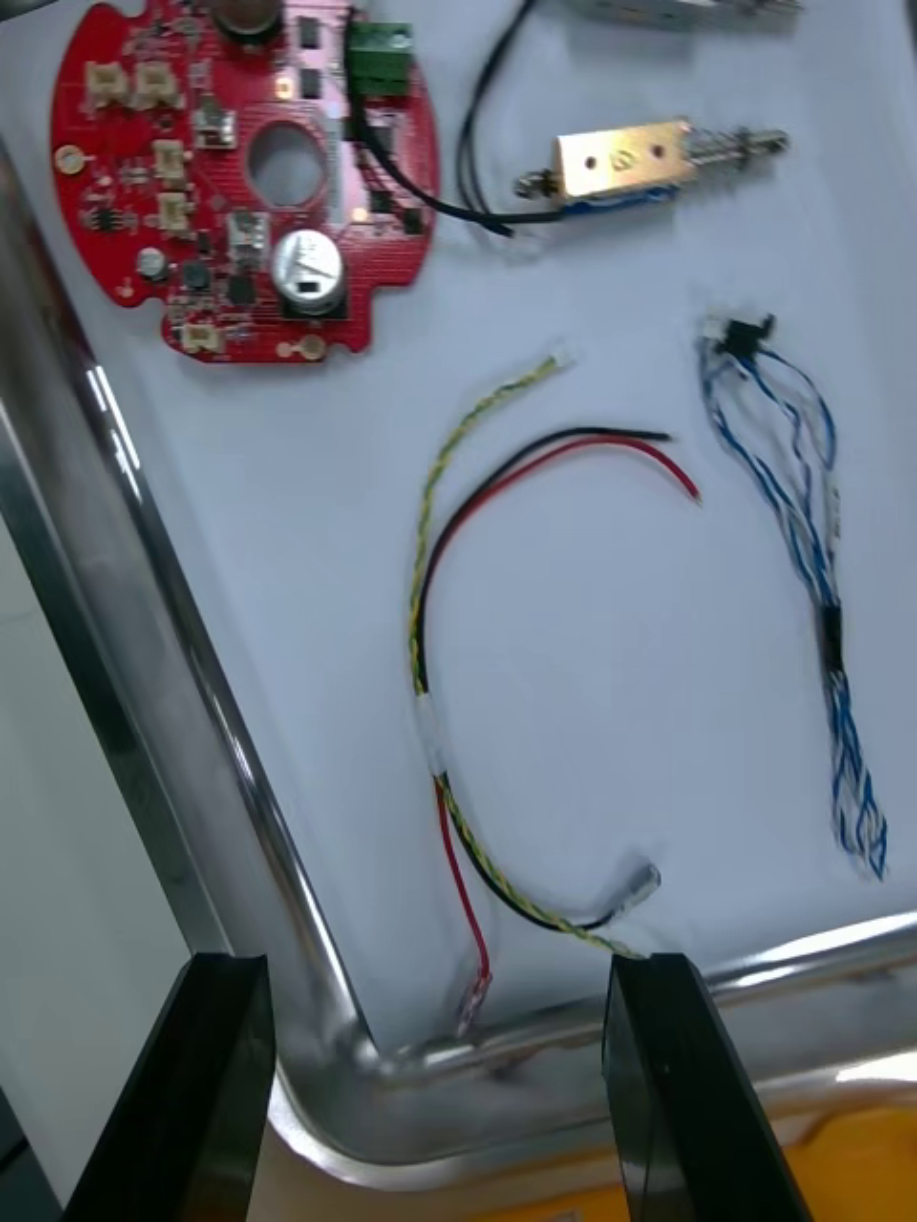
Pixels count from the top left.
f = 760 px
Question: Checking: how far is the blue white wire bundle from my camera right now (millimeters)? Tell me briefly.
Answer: Maybe 187mm.

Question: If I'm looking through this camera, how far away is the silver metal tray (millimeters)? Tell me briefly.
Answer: 202mm, roughly.

